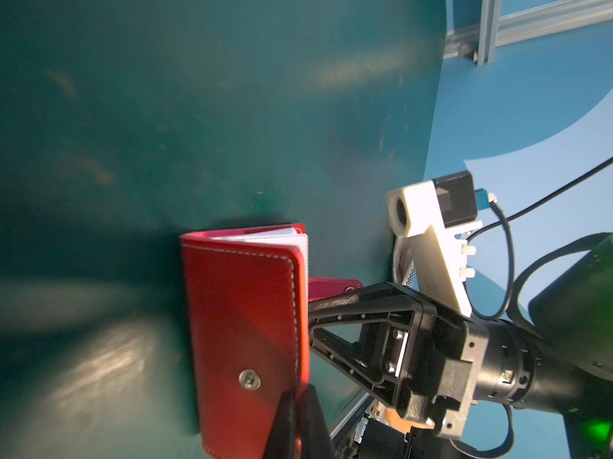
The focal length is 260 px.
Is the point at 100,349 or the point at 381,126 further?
the point at 381,126

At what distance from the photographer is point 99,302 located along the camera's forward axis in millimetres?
88

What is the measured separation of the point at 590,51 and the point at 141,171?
2.551 feet

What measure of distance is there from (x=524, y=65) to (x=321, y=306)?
67.9 centimetres

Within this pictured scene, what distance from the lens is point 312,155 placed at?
19.2cm

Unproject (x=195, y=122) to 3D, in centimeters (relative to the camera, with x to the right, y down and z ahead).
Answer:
(-4.9, -4.3, 11.1)

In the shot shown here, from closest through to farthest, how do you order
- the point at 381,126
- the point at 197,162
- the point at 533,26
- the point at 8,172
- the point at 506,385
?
the point at 8,172, the point at 197,162, the point at 506,385, the point at 381,126, the point at 533,26

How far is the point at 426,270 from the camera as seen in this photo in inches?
7.28

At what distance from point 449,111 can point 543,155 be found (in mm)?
196

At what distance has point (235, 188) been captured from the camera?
13.5 cm

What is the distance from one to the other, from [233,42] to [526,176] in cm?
63.2

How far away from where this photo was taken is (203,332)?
0.107 m

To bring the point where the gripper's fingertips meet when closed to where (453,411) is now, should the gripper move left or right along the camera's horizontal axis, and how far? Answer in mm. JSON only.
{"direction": "right", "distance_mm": 87}

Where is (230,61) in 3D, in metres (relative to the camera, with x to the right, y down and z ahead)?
(-0.036, -0.074, 0.123)

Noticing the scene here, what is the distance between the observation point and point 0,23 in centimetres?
6.4

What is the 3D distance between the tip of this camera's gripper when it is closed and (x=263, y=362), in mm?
15

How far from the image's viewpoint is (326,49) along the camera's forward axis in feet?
0.631

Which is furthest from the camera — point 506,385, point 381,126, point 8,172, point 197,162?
point 381,126

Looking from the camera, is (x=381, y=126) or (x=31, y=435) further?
(x=381, y=126)

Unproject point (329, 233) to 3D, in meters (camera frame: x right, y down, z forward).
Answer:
(0.020, 0.004, 0.231)

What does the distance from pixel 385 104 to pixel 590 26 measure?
53.1cm

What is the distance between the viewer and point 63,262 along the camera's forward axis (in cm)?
7.8

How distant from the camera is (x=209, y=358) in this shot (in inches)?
4.24

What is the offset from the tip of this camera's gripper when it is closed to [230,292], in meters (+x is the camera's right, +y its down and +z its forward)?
(-0.026, -0.032, 0.004)

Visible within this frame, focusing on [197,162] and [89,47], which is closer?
[89,47]

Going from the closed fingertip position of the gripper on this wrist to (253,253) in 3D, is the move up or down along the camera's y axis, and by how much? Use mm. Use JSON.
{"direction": "up", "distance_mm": 47}
